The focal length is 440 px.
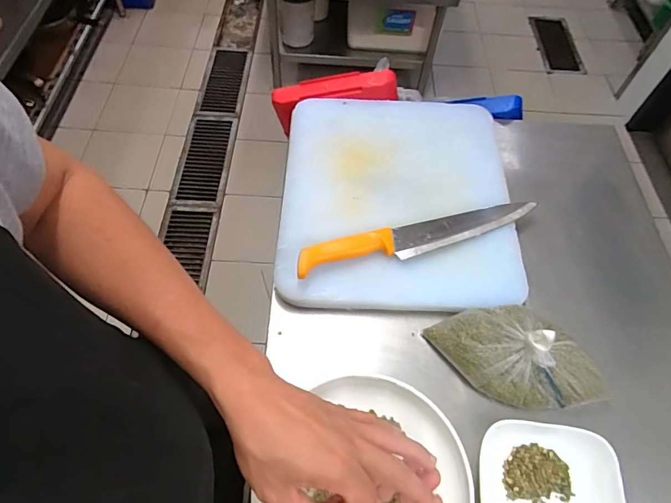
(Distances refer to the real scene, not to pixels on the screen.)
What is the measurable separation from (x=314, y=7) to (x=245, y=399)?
180.1 cm

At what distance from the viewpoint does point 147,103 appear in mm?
2012

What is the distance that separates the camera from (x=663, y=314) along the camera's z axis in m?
0.599

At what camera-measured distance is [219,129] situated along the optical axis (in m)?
1.920

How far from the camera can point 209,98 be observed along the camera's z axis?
2071 millimetres

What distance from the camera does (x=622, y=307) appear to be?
24.06 inches

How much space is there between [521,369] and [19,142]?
0.531 metres

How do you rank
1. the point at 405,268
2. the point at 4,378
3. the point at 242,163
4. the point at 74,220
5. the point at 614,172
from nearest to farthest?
the point at 4,378 → the point at 74,220 → the point at 405,268 → the point at 614,172 → the point at 242,163

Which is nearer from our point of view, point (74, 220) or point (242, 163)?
point (74, 220)

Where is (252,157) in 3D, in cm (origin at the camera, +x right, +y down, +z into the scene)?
(-35.0, -39.9, 185.1)

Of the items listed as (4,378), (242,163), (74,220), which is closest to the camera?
(4,378)

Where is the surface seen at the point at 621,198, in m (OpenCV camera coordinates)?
(0.442, -0.083, 0.673)

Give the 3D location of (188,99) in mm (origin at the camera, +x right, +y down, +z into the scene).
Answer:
(-692, -715, 2057)

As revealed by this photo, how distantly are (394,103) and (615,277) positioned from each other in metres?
0.443

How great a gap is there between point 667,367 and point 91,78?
2.322 meters

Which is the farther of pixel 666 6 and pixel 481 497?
pixel 666 6

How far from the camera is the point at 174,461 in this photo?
31.4cm

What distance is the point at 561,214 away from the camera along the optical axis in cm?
68.0

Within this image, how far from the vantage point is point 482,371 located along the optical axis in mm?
521

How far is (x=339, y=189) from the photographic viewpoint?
65.8 cm

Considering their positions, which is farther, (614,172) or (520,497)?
(614,172)

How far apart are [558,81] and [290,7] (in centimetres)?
140.6

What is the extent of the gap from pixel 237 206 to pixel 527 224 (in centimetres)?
125.0
